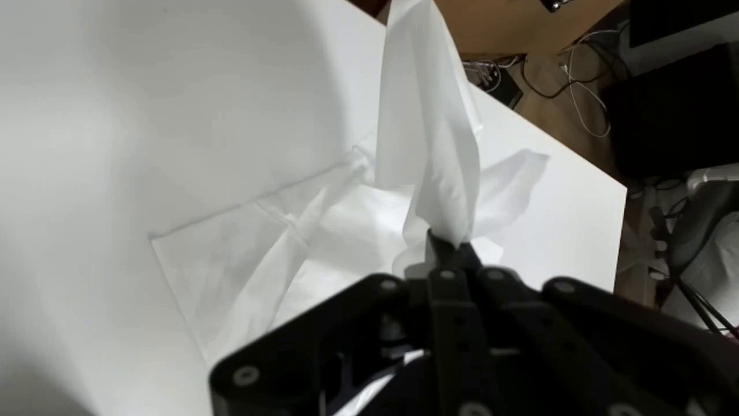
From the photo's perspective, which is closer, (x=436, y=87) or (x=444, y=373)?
(x=444, y=373)

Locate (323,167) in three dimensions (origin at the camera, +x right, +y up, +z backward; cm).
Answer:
(-4.6, 3.9, -39.6)

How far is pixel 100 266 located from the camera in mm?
303

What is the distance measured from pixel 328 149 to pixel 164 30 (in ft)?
0.543

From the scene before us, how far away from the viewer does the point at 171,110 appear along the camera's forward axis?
0.339 metres

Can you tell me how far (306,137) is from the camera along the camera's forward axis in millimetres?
392

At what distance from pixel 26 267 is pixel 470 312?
12.34 inches

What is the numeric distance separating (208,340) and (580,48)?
1965mm

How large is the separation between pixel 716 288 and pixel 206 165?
1.622 m

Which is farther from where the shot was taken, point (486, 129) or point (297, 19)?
point (486, 129)

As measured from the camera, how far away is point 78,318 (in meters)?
0.293

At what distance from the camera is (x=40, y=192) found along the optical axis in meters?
0.292

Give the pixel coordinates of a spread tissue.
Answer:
(248, 253)

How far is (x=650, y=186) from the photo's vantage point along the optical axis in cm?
187.5

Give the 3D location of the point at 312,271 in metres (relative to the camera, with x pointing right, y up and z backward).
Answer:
(-0.053, -0.054, -0.373)

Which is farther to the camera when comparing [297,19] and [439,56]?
[297,19]

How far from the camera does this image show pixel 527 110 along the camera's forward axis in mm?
1606

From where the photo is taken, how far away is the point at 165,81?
1.114 feet
